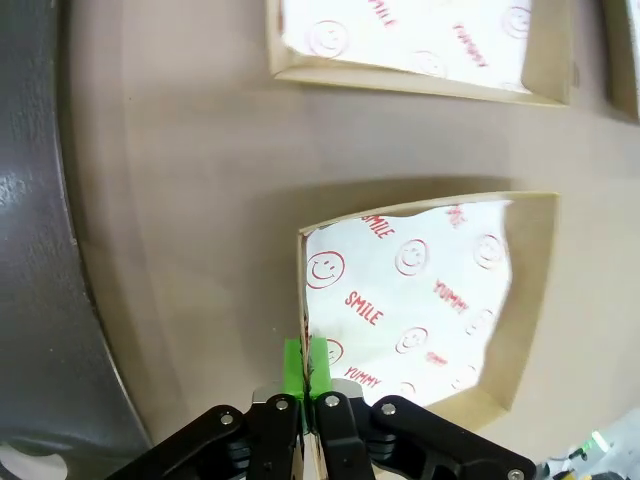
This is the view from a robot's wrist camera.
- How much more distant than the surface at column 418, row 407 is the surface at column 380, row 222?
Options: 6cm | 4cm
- 6cm
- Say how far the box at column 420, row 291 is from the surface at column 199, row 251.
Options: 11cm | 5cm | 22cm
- 11cm
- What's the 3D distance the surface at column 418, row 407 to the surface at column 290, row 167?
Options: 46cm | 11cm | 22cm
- 11cm
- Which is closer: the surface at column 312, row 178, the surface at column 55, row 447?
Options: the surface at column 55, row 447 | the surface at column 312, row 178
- the surface at column 312, row 178
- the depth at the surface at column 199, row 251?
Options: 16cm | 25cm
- 16cm
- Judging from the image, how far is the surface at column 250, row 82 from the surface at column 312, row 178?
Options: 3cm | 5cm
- 5cm
